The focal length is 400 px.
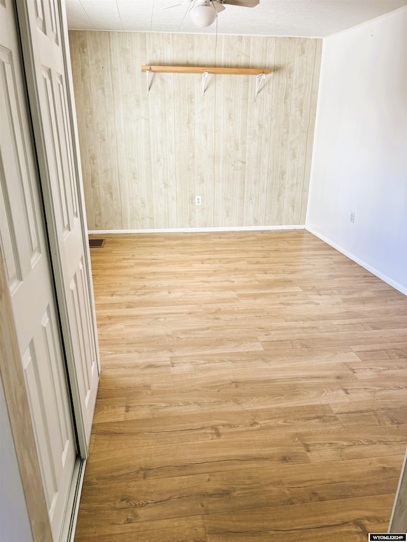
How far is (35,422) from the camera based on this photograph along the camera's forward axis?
1126mm

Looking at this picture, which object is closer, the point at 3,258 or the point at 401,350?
the point at 3,258

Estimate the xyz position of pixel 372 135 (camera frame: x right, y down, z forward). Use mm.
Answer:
(1660, -1326, 3916)

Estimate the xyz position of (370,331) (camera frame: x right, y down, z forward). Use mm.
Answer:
(1201, 439, 2877)

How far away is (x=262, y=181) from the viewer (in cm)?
526

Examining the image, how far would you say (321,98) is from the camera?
496 cm

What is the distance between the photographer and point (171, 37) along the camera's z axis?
459 centimetres

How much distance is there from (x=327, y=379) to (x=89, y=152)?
3895 millimetres

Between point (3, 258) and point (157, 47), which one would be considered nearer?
point (3, 258)

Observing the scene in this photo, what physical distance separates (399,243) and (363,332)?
1.20m

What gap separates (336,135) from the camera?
15.2 ft

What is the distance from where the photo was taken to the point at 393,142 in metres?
3.62

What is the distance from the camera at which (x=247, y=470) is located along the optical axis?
1.73 meters

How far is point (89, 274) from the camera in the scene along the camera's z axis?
2.11 m

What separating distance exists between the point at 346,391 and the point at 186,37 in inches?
167

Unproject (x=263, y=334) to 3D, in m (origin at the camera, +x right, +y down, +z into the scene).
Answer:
(0.43, 0.45, 2.84)

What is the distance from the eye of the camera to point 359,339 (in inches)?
109

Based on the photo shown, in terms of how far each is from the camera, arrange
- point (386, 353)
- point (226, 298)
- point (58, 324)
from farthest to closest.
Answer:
point (226, 298)
point (386, 353)
point (58, 324)

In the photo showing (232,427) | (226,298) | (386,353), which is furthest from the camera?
(226,298)

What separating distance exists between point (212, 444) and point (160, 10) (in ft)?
11.8

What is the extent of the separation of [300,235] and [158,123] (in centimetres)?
229

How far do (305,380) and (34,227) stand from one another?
69.2 inches

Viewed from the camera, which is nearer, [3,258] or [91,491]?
[3,258]
